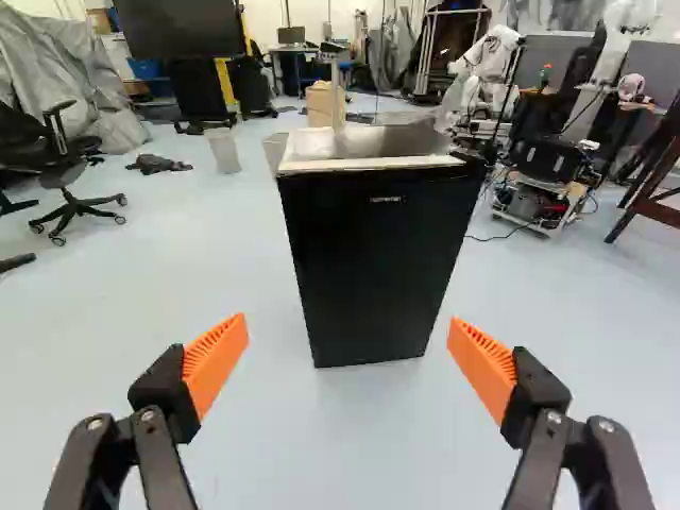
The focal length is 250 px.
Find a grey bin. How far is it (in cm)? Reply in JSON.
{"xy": [224, 150], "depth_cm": 249.8}
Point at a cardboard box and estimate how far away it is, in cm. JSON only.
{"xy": [324, 105], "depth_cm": 344.6}
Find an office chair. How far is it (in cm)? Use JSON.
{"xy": [67, 180], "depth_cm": 161.0}
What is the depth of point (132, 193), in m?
2.32
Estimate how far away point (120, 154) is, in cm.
328.6
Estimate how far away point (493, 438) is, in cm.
84.3
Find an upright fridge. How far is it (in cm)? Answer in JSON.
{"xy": [378, 261], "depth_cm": 69.9}
